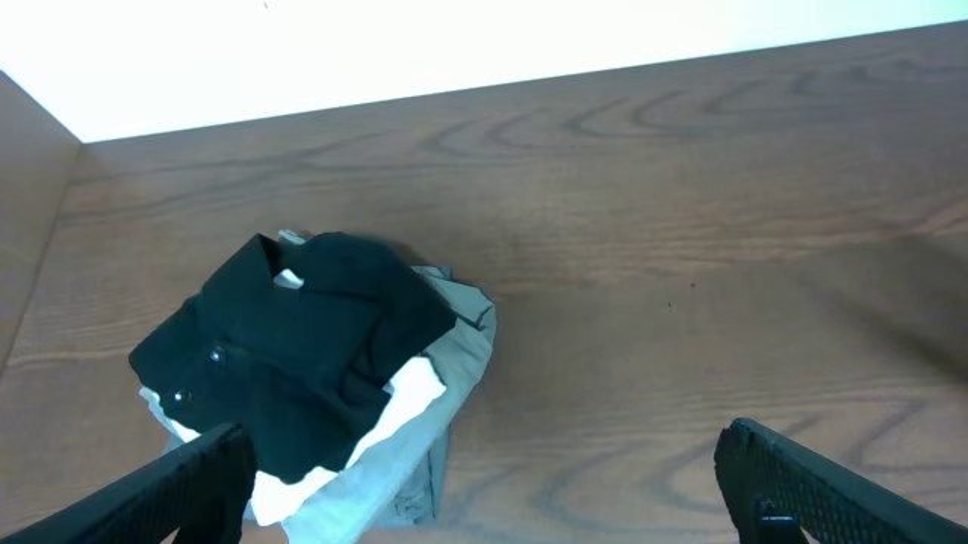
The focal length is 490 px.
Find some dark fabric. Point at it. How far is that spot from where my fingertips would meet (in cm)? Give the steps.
Where the fingertips would meet: at (482, 446), depth: about 9.5 cm
Dark fabric: at (274, 357), depth: about 40.1 cm
Ahead = object depth - fingertip depth = 40.1 - 9.5 = 30.6 cm
Right of the fingertips: about -17.3 cm
Down from the fingertips: about 3.6 cm
Total distance = sqrt(ahead^2 + right^2 + down^2) = sqrt(30.6^2 + (-17.3)^2 + 3.6^2) = 35.3 cm
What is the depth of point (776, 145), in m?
0.650
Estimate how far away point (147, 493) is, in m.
0.066
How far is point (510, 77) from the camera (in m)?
0.726
